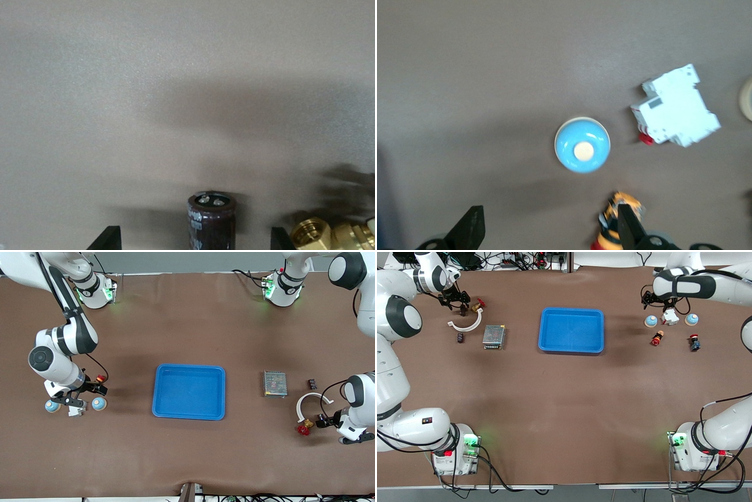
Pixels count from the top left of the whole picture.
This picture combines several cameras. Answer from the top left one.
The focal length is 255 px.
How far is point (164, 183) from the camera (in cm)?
16.7
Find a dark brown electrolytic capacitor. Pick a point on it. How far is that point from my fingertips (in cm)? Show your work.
Where the fingertips would meet: pixel (196, 240), depth ≈ 16.4 cm
Dark brown electrolytic capacitor: pixel (211, 247), depth ≈ 14.5 cm
Ahead = object depth - fingertip depth = 14.5 - 16.4 = -1.9 cm
Right of the fingertips ≈ 1.0 cm
Down from the fingertips ≈ -0.4 cm
Total distance = sqrt(ahead^2 + right^2 + down^2) = sqrt((-1.9)^2 + 1.0^2 + (-0.4)^2) = 2.2 cm
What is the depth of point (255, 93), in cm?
15.4
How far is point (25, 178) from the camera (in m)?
0.170
